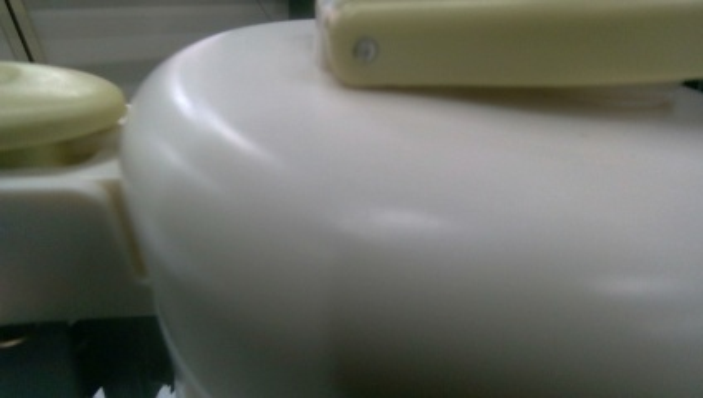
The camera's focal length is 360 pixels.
Between the point at (32, 20) and the point at (146, 60), the one that lies farther from the camera is the point at (146, 60).
Between the point at (22, 27) and the point at (159, 25), the one that lies farther from the camera is the point at (159, 25).
The estimated distance from the point at (159, 25) to the point at (204, 24) is 0.14 m.
The camera is separated from the point at (204, 24) by 1.25 m.
The point at (141, 22) has a depth from the camera of 1.15 m.
